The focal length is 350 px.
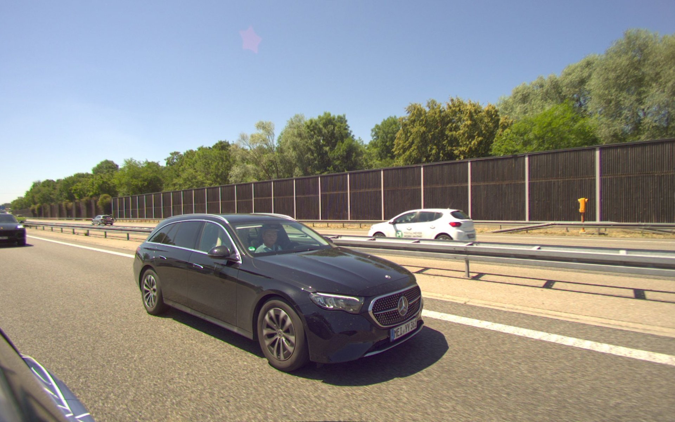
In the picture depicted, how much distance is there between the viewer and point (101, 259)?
11.7m

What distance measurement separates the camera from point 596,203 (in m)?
22.0

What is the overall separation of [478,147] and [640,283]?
78.8ft

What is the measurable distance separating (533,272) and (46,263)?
1372 centimetres

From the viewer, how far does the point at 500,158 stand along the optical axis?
25.7 metres

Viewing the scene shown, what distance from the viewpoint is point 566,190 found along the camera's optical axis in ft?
75.7

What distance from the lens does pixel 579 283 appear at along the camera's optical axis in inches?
258

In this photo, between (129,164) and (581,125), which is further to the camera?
(129,164)

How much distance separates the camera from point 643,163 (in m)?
20.6

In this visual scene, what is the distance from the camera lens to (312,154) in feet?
180

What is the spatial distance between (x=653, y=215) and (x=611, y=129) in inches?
535

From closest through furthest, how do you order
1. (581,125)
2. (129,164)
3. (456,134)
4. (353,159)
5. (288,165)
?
1. (581,125)
2. (456,134)
3. (353,159)
4. (288,165)
5. (129,164)

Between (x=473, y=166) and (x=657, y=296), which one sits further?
(x=473, y=166)

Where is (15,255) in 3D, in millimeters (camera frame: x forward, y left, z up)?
(13233, 11947, -1684)

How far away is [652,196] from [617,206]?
1689mm

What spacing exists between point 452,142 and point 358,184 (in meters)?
9.34

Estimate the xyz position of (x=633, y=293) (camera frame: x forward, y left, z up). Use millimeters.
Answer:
(5712, -4907, -1328)

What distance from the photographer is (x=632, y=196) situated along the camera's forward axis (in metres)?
20.9

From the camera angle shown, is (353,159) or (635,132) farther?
(353,159)

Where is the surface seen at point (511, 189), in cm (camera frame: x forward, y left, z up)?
(2525, -1291, 144)

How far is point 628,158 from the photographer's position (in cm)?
2099

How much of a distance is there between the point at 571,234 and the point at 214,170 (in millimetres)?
65823

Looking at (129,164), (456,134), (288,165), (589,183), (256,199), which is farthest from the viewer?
(129,164)
